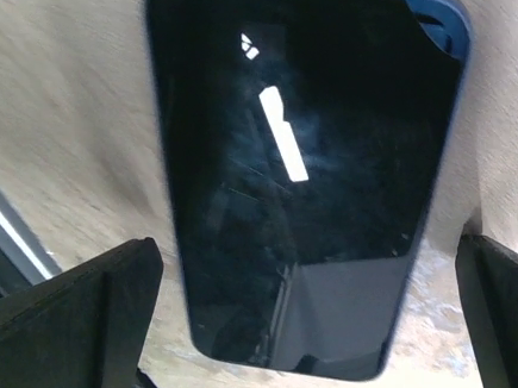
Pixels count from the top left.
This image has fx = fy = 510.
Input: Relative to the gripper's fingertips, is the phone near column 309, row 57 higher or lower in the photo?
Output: higher
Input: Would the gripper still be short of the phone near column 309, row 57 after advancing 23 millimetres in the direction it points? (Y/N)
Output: N
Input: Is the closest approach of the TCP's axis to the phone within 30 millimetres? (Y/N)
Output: N
